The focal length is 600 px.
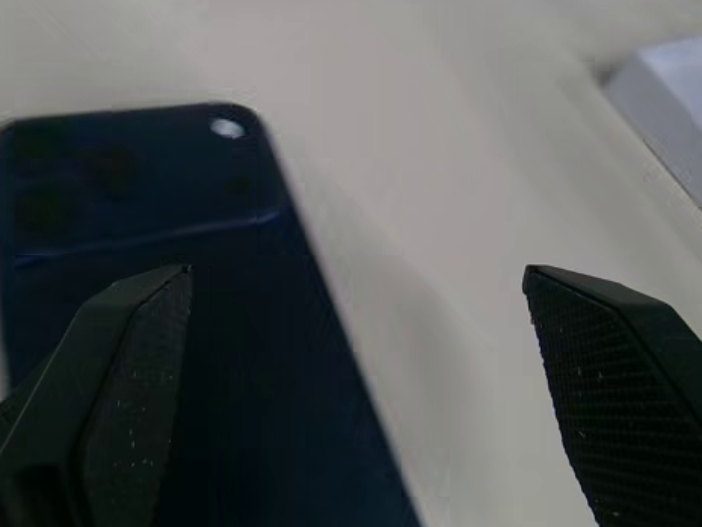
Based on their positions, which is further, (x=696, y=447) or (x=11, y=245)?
(x=11, y=245)

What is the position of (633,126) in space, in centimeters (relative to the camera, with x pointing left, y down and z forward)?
(-11.5, -5.6, 24.9)

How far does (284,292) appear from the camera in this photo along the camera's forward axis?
15.5 cm

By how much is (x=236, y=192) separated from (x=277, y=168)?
16 millimetres

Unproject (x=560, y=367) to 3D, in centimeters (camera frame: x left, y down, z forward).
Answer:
(-3.1, 1.6, 9.3)

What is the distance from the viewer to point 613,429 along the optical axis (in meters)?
0.078

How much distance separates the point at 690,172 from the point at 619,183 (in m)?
0.035

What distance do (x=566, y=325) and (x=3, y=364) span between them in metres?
0.111

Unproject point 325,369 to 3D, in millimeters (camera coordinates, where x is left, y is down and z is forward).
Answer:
(6, 26, 147)

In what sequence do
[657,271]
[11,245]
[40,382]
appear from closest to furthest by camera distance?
[40,382] → [11,245] → [657,271]

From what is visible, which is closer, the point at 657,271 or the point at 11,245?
the point at 11,245

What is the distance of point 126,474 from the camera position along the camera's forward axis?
6.7 cm

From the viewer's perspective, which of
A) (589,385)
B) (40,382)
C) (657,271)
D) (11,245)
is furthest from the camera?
(657,271)

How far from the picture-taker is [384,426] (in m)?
0.143

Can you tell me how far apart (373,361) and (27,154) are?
104 millimetres

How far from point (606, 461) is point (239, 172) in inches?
4.78

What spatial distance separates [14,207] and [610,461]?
0.136 metres

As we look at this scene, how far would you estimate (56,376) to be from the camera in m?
0.063

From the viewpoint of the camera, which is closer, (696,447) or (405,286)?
(696,447)

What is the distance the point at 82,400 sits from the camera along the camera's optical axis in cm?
6.0

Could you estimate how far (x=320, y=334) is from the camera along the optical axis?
152 mm

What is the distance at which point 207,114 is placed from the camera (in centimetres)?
17.5

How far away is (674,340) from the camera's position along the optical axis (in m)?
0.074
